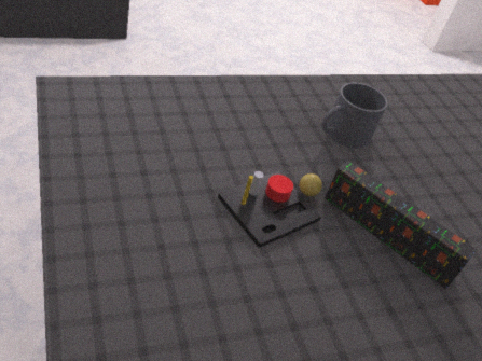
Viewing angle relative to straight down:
47 deg
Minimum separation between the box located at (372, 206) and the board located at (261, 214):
4 cm
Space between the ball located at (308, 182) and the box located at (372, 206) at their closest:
1 cm
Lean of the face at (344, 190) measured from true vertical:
0 deg
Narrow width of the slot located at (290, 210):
2 cm
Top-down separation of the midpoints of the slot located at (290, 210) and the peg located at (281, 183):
4 cm
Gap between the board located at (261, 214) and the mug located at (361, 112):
14 cm
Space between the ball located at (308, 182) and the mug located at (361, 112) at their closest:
13 cm
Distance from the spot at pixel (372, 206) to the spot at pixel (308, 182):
11 cm
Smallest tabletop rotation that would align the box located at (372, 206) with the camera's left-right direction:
42 deg
